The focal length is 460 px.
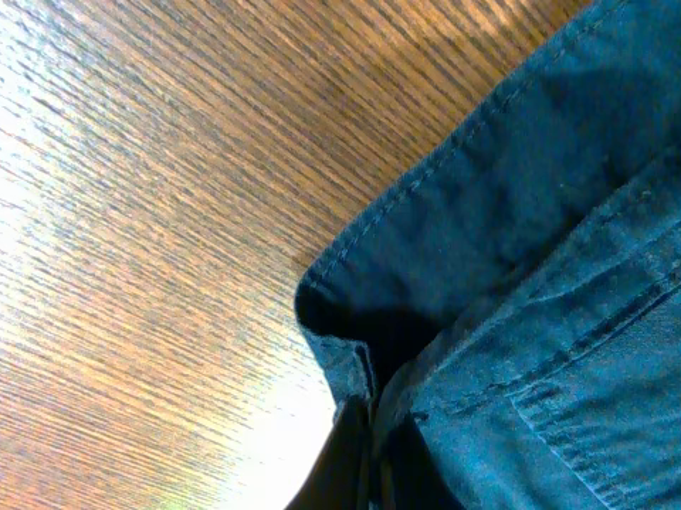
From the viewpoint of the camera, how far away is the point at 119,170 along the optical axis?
0.090m

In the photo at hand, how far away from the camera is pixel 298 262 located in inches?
3.88

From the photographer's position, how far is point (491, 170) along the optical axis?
8.8 centimetres

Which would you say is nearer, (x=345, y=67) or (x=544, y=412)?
(x=345, y=67)

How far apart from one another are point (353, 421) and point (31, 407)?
0.087 metres

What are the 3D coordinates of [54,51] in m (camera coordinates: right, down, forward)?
(-0.047, -0.034, 0.080)

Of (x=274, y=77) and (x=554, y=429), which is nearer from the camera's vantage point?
(x=274, y=77)

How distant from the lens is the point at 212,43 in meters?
0.079

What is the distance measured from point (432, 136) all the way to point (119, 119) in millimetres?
56

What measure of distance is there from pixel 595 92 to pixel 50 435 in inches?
5.84

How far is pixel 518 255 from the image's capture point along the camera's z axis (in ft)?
0.308

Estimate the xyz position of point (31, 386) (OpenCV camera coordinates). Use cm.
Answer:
(-7.3, 3.1, 11.5)

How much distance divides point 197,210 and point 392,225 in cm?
3.9

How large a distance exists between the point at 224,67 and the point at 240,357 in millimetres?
64

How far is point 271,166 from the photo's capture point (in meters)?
0.089

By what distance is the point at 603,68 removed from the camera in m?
0.079

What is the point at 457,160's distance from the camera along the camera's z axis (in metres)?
0.087

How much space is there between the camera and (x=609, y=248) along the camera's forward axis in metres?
0.090

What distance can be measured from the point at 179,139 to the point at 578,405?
0.106 meters

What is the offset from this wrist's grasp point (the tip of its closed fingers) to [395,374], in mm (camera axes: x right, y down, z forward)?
(5, -7, 10)

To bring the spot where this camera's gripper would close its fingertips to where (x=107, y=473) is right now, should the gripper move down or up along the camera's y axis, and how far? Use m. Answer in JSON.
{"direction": "down", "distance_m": 0.026}

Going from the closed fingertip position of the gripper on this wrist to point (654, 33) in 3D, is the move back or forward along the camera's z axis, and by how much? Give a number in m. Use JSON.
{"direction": "back", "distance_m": 0.019}

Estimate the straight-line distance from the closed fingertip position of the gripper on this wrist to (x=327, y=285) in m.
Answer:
0.030

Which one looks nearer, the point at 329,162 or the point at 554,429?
the point at 329,162

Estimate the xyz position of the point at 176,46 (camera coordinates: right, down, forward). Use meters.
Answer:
(-0.027, -0.035, 0.079)
